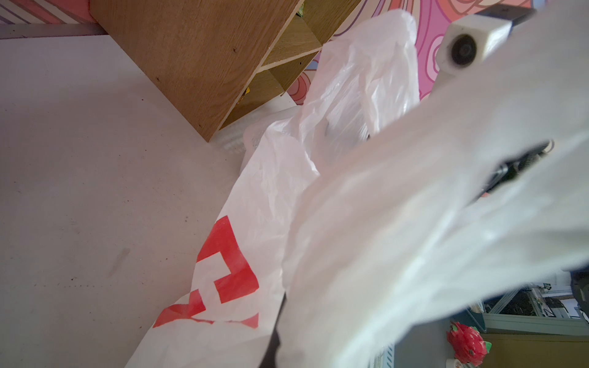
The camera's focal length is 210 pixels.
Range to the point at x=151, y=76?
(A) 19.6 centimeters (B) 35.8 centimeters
B
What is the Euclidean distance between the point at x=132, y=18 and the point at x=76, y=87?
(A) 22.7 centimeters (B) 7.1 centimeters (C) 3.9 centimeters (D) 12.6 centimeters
D
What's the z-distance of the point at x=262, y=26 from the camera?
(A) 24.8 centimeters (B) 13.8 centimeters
A
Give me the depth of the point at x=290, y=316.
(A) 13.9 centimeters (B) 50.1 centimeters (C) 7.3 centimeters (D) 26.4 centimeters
C
